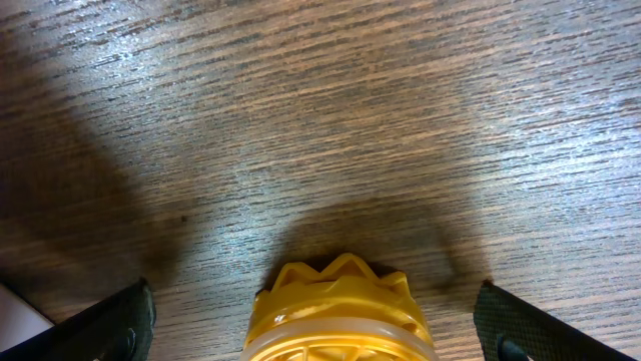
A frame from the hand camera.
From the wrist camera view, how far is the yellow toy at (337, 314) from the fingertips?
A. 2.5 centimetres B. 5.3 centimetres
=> A. 2.5 centimetres
